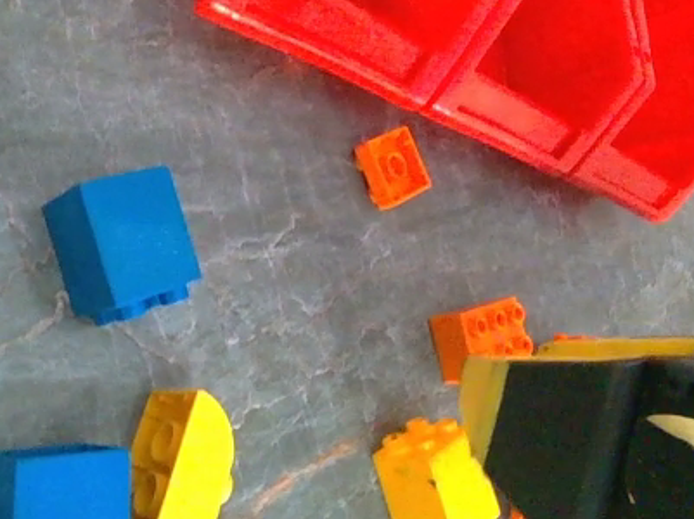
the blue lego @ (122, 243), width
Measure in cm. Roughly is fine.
4
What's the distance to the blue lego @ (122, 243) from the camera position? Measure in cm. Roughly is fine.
20
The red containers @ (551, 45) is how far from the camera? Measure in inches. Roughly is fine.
16
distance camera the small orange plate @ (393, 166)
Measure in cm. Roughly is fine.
33
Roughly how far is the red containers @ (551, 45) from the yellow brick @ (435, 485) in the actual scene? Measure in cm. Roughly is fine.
26
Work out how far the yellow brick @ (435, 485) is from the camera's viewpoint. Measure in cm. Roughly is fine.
26
